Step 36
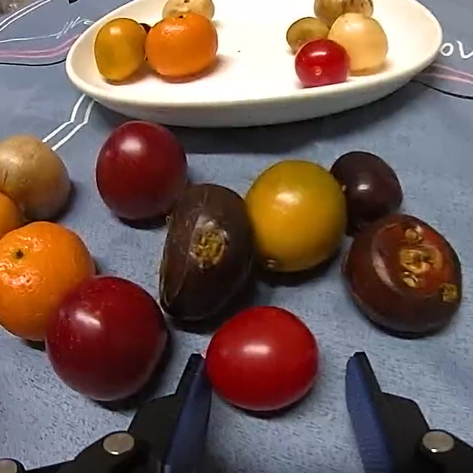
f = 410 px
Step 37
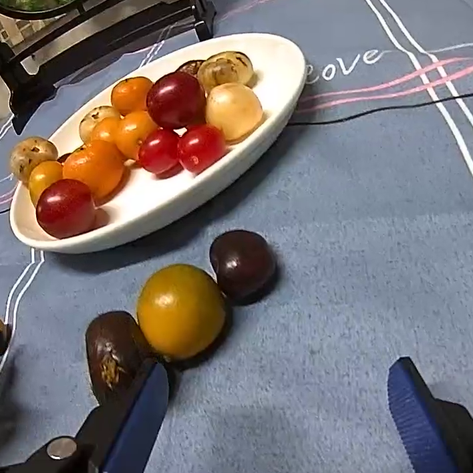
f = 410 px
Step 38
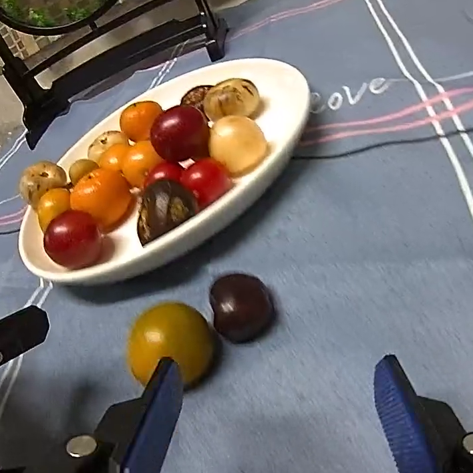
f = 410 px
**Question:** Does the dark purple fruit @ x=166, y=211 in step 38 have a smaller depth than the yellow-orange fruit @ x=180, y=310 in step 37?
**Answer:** No

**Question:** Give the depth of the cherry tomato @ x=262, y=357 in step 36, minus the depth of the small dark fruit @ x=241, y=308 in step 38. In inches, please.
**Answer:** -2.9 inches

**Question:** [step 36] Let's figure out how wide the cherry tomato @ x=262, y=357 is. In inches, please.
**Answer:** ~1.2 inches

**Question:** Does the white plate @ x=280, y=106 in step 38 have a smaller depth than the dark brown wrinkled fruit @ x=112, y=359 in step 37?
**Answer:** No

